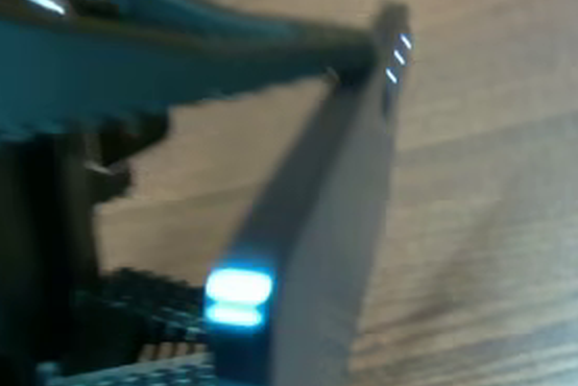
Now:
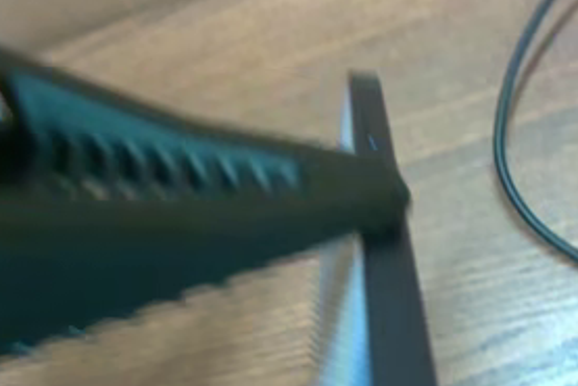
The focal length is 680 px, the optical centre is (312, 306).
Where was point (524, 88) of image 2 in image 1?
out of view
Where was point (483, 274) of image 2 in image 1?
out of view
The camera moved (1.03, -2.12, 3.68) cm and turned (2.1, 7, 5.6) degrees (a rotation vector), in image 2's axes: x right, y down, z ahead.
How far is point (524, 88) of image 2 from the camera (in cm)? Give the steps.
In image 1: out of view, so can't triangulate
Depth by eye: about 33.1 cm
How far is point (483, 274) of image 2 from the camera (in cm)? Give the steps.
In image 1: out of view, so can't triangulate
Depth by eye: about 30.7 cm
